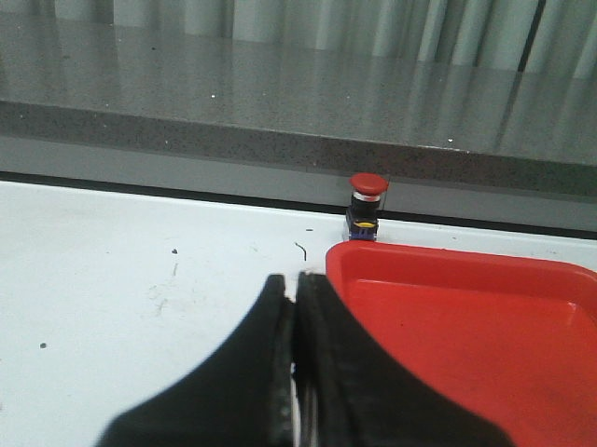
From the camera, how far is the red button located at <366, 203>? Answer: 46.3 centimeters
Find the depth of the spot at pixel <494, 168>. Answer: 52.4 centimeters
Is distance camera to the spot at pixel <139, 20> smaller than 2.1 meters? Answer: Yes
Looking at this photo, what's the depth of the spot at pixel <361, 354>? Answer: 8.1 centimeters
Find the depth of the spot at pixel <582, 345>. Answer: 38.7 centimeters
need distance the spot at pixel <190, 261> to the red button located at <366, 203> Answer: 18.2 centimeters
